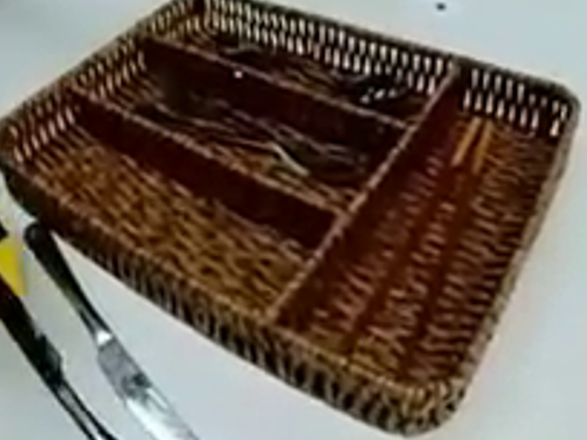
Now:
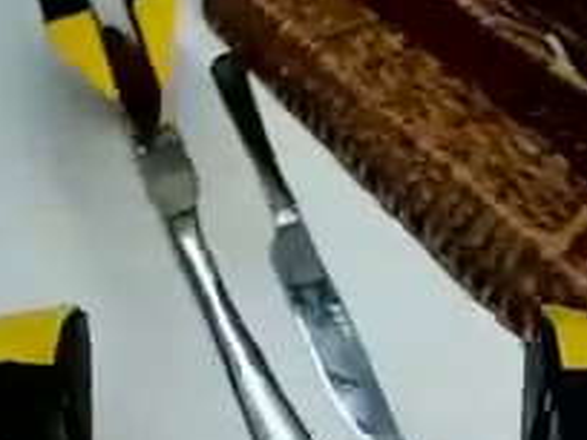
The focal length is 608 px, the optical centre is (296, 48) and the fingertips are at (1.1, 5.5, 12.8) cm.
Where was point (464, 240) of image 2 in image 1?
[219, 323]
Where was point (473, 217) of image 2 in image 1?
[214, 308]
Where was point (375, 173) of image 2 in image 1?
[152, 290]
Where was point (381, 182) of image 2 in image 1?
[157, 295]
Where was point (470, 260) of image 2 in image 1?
[230, 336]
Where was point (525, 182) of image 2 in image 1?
[265, 268]
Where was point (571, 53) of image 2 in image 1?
[290, 151]
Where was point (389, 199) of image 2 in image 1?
[167, 305]
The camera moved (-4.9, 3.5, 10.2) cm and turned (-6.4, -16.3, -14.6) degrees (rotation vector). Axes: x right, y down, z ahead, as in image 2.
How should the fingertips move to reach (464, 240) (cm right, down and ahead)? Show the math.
Match in image 1: (219, 323)
Lens distortion: too large to triangulate
Depth by eye: about 21.1 cm
Right of the camera: about 6.2 cm
Down from the camera: about 7.1 cm
From the fingertips = (right, down, depth) - fingertips = (6.2, 7.1, 21.1) - (1.1, 5.5, 12.8) = (5.1, 1.6, 8.3) cm
If I closed now, would that point be between the fingertips? no
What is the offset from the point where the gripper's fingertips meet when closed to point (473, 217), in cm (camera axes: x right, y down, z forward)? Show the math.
Match in image 1: (214, 308)
Lens distortion: too large to triangulate
Depth by eye: about 20.2 cm
Right of the camera: about 6.2 cm
Down from the camera: about 5.9 cm
From the fingertips = (right, down, depth) - fingertips = (6.2, 5.9, 20.2) - (1.1, 5.5, 12.8) = (5.1, 0.4, 7.4) cm
If I closed now, would that point be between the fingertips? no
